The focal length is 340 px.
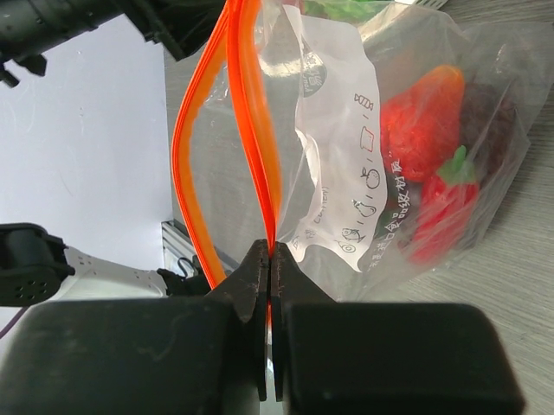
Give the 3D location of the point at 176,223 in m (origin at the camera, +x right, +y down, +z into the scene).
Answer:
(-0.268, 0.043, 0.889)

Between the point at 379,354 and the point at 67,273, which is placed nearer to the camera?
the point at 379,354

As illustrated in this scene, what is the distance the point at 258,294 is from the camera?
8.6cm

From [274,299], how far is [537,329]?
294 millimetres

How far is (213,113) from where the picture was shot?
0.62 m

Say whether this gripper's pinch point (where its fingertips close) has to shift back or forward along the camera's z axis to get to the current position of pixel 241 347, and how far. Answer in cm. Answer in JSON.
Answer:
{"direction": "back", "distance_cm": 10.1}

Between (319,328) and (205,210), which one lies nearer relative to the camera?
(319,328)

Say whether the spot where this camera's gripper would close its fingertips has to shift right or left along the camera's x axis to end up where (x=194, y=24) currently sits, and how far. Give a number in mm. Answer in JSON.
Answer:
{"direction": "left", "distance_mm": 70}

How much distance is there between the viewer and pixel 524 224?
268mm

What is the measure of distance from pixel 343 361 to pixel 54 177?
88.1cm

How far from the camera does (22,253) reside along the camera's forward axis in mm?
402

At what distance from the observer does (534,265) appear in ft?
0.88

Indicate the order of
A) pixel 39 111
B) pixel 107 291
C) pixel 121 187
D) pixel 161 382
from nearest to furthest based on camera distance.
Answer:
pixel 161 382 → pixel 107 291 → pixel 39 111 → pixel 121 187

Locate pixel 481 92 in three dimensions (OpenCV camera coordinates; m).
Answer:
(0.152, -0.086, 0.251)

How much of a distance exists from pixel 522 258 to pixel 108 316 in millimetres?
324

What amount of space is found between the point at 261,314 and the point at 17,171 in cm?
83.9

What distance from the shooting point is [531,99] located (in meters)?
0.25

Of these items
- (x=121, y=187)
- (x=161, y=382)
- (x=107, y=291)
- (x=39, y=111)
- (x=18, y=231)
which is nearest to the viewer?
(x=161, y=382)

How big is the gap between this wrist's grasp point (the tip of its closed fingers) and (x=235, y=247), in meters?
0.50

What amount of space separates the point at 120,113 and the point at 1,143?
0.782 ft

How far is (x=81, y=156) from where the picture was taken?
2.521 feet

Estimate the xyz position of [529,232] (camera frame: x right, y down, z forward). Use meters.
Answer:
(0.199, 0.020, 0.266)

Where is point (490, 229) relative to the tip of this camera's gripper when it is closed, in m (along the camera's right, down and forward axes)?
(0.185, 0.001, 0.139)

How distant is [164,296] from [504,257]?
20.28 inches

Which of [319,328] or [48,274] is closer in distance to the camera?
[319,328]

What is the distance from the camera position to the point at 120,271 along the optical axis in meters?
0.53

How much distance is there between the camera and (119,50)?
0.75 m
